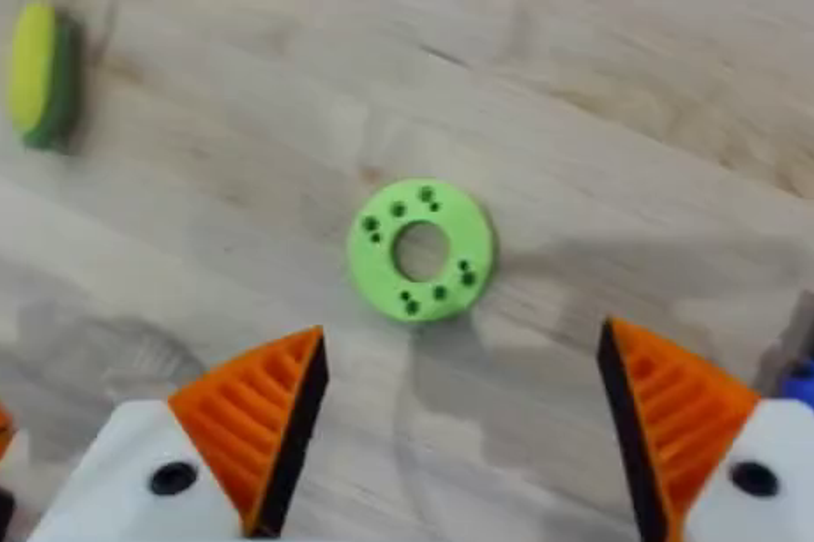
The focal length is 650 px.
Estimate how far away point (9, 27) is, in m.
0.432
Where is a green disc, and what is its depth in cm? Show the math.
Location: (419, 200)
Edge pixels: (348, 250), (493, 250)
Apparent size = 493 - 348 = 145 px
Physical size ≈ 8.9 cm
Depth = focal length * physical size / apparent size = 650 * 8.9 / 145 = 39.9 cm
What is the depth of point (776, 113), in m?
0.385
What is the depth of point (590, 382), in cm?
40.5
